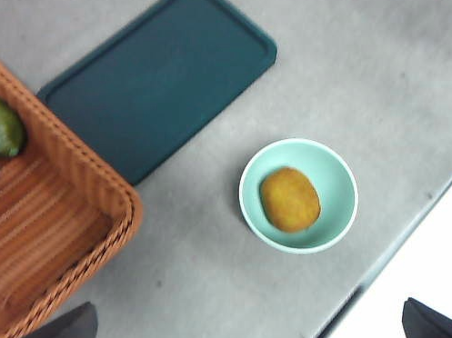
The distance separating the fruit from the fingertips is 30.4 cm.
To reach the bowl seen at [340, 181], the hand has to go right.
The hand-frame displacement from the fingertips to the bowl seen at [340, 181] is 9.3 cm right, 5.1 cm down and 31.4 cm forward.
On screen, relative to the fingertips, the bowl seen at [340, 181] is higher.
